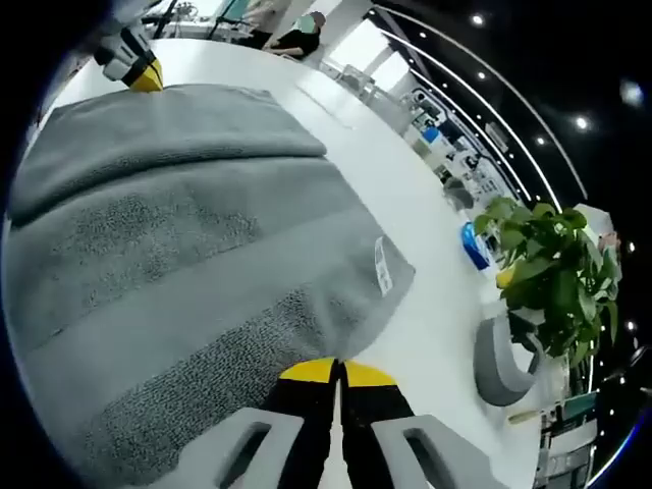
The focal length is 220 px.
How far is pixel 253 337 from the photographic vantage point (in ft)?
0.325

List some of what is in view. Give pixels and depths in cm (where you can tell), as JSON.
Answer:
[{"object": "potted plant", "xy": [545, 266]}, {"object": "white label", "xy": [384, 273], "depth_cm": 19.0}, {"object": "grey pot", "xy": [501, 360], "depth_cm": 19.1}]

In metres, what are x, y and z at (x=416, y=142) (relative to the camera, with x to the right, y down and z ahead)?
(1.145, -1.613, 2.516)

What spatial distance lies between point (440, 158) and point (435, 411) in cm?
324.3

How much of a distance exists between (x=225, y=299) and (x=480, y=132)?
623.3 centimetres

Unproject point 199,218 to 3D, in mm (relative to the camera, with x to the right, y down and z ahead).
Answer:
(-80, -24, 109)

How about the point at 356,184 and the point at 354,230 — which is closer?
the point at 354,230

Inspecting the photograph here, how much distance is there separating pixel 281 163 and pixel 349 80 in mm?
2990

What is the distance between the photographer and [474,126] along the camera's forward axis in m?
3.839

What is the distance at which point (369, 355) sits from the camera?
13.8cm

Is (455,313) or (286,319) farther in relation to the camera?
(455,313)

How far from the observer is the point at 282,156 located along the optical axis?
195 millimetres

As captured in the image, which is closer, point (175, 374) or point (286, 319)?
point (175, 374)

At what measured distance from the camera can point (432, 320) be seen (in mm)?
210

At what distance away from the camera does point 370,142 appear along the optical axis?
1.458 feet

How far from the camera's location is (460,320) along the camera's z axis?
0.844 feet

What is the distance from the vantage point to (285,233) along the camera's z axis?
149mm

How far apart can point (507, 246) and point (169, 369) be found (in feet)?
1.465
